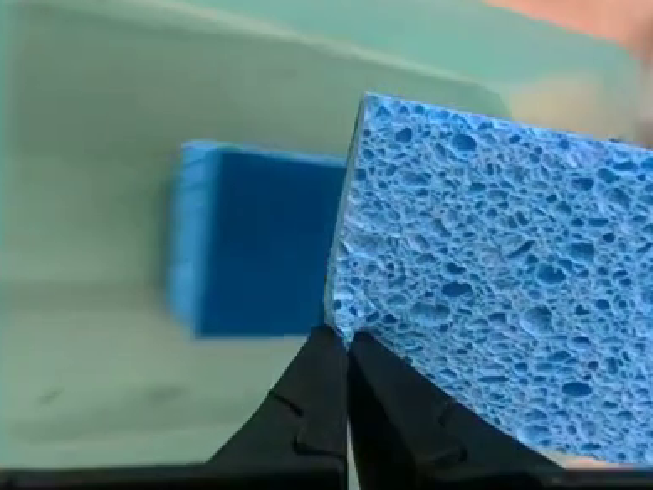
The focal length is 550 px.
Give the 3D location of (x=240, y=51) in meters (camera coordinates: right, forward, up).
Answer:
(-0.035, 0.222, 0.079)

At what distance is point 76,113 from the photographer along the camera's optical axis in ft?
0.64

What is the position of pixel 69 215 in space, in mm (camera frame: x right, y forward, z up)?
(-96, 198, 11)

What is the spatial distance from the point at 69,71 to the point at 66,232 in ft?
0.19

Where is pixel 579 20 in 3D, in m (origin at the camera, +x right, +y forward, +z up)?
(0.147, 0.325, 0.130)

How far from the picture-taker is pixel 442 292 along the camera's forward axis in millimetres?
112

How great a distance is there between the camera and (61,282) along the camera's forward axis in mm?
201

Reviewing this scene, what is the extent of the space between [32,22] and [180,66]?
5.2 cm

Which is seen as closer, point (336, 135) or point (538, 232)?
point (538, 232)

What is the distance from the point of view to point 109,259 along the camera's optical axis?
0.683 feet

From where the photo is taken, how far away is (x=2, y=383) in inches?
7.64

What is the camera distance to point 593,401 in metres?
0.12

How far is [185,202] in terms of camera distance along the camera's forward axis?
0.21m

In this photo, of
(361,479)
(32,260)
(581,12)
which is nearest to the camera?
(361,479)

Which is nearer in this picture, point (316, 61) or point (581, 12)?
point (316, 61)

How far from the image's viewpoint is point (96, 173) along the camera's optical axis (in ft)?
0.66

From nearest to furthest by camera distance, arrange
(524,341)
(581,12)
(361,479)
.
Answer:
(361,479)
(524,341)
(581,12)

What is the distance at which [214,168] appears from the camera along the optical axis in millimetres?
207

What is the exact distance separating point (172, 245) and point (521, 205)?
0.15 meters

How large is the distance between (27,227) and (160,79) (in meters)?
0.07

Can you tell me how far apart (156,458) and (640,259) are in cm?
20.2

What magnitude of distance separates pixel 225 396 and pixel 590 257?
176 mm
